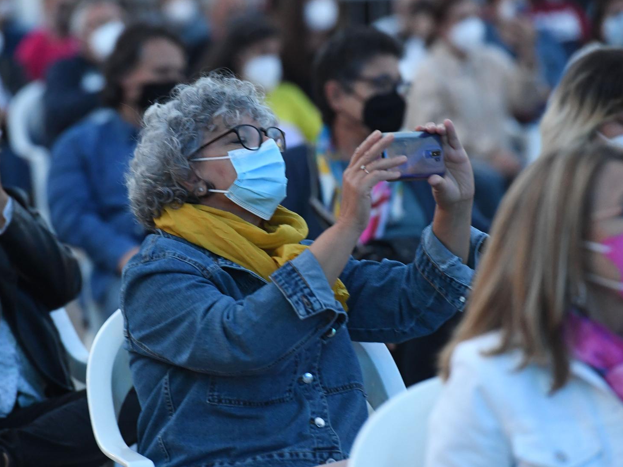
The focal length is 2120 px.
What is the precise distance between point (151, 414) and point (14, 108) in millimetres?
9257

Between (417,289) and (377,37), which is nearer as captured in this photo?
(417,289)

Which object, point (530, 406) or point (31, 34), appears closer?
point (530, 406)

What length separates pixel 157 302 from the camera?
14.2ft

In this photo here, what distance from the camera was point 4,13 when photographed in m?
19.5

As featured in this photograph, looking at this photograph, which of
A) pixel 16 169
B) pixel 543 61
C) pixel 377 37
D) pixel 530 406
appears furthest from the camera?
pixel 543 61

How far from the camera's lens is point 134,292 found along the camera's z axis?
14.6 feet

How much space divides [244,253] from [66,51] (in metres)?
12.6

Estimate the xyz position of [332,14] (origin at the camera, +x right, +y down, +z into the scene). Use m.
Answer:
(0.17, -1.73, 16.75)

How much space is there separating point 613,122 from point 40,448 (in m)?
1.87

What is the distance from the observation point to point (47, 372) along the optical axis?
587 cm

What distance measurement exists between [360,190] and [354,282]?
0.79m

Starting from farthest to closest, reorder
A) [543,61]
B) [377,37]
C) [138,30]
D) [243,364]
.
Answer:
1. [543,61]
2. [138,30]
3. [377,37]
4. [243,364]

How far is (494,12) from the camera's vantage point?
62.1 feet

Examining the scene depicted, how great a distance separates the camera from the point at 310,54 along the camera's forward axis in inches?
522

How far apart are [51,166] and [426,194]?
2.20 metres

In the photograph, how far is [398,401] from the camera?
11.7ft

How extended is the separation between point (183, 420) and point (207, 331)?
1.00ft

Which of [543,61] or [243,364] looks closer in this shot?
[243,364]

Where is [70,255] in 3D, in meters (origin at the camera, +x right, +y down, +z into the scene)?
(-0.69, 0.06, 6.08)

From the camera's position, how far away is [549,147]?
5675 mm

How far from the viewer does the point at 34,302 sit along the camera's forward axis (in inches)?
235

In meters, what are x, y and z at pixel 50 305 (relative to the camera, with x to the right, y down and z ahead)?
(-0.75, 0.21, 6.10)
